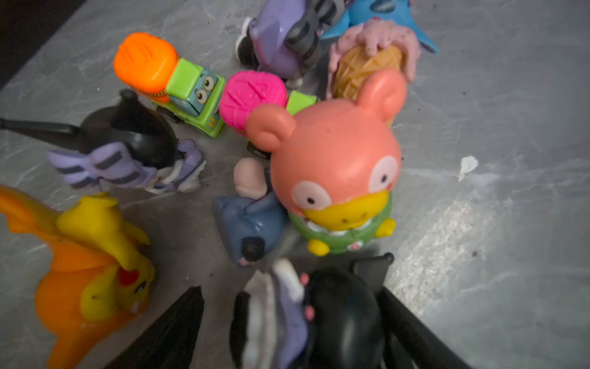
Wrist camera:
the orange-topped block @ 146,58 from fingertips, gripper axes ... Left 64 mm, then up 92 mm, then forward 49 mm
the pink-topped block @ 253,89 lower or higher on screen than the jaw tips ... Higher
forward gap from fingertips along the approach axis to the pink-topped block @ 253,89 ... 33 mm
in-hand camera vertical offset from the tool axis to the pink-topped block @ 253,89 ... Up 81 mm
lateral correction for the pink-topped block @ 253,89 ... Left
